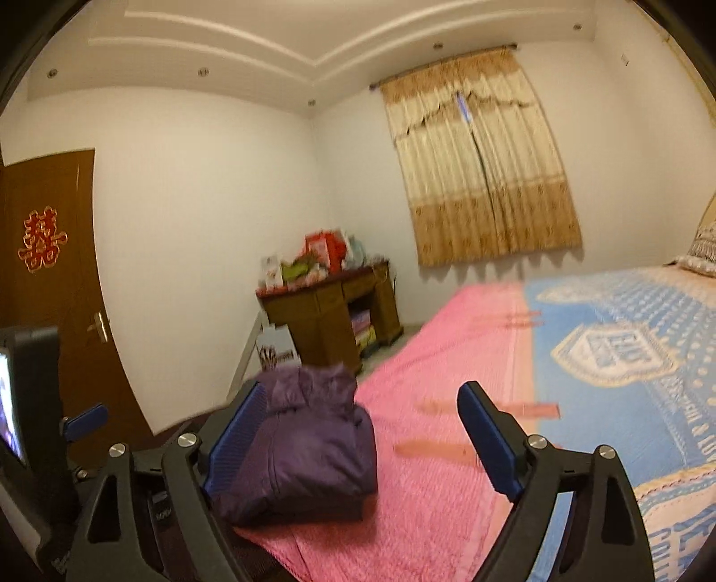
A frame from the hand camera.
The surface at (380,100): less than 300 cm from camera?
Yep.
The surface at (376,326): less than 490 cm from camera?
Yep.
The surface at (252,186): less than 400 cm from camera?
Yep.
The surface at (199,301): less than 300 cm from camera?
Yep.
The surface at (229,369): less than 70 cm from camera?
Nope.
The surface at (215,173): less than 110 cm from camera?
Nope.
